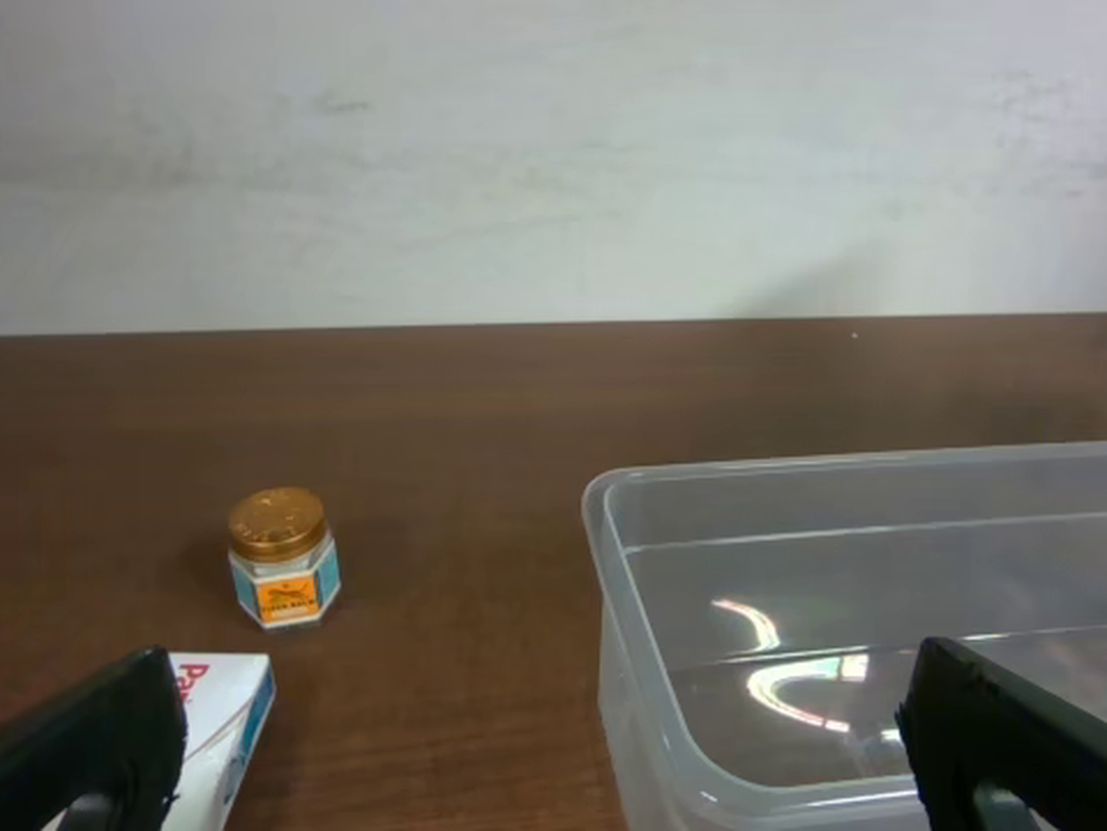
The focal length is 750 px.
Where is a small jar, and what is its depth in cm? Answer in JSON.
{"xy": [284, 555], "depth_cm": 30.5}
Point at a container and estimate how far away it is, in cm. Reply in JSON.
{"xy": [1080, 555], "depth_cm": 33.0}
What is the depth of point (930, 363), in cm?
59.8
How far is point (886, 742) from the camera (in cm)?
28.5
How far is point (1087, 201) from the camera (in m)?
0.662
